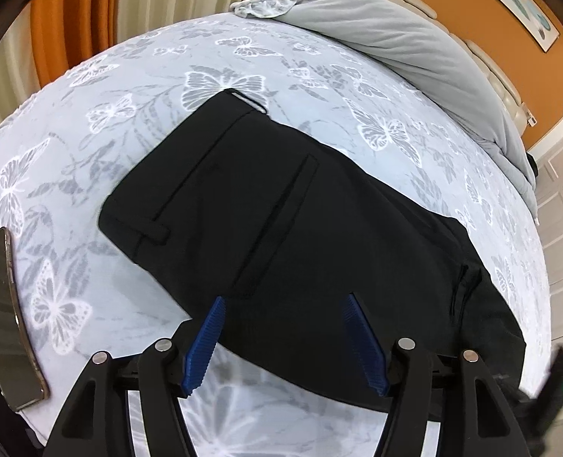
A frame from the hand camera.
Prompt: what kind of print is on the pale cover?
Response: butterflies and leafy shapes

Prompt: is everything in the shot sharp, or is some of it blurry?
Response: most of it is fairly sharp, but there's a blurry dark patch at the lower right edge.

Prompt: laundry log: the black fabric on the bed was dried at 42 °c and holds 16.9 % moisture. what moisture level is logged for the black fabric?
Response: it's logged at 16.9 % moisture.

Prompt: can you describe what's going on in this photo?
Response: a dark piece of clothing or fabric is spread out on a bed with a pale patterned cover. two black gripper fingers with blue tips reach in from the bottom of the view. there's a bunched grey cloth along the far side and a bit of orange in the top corners.

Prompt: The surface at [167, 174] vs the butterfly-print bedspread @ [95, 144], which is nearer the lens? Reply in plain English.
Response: Pretty sure it's the surface at [167, 174].

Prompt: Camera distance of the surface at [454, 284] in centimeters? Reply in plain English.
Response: Looks like 23.1 cm.

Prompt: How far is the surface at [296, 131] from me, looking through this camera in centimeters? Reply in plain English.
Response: About 21.9 cm.

